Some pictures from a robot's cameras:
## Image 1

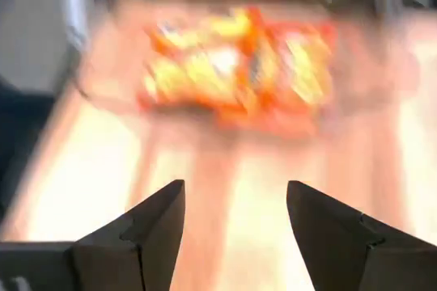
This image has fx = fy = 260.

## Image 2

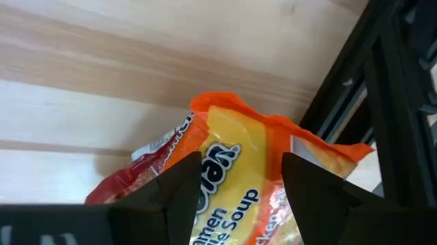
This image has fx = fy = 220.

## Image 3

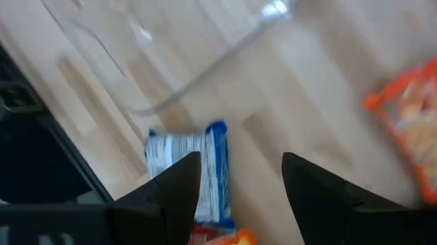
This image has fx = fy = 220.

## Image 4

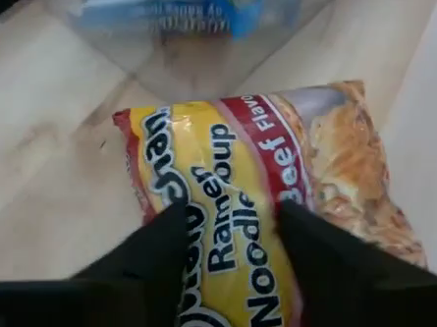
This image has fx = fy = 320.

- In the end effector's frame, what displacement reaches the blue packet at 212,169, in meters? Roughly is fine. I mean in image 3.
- Looks like 0.03 metres to the left, 0.08 metres down and 0.12 metres forward.
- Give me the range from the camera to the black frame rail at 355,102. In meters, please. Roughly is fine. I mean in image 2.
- The camera is 0.17 metres from the black frame rail at 355,102.
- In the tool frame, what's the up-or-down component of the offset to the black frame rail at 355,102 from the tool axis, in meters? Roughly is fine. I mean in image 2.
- 0.01 metres up.
